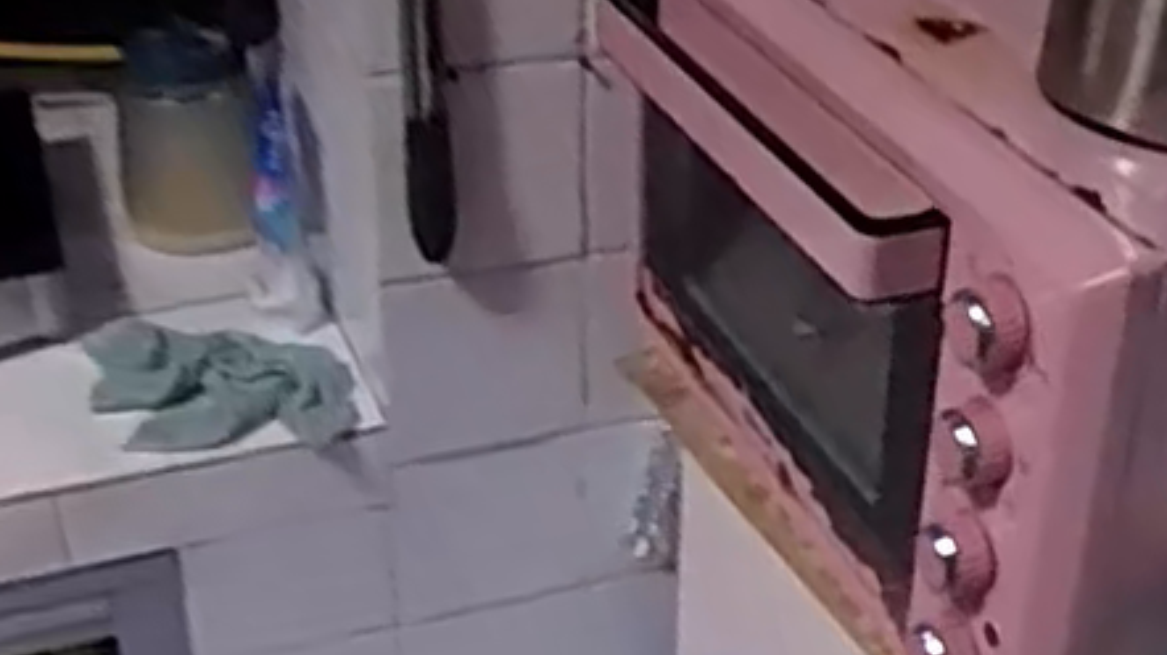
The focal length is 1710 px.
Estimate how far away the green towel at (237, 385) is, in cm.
127.2
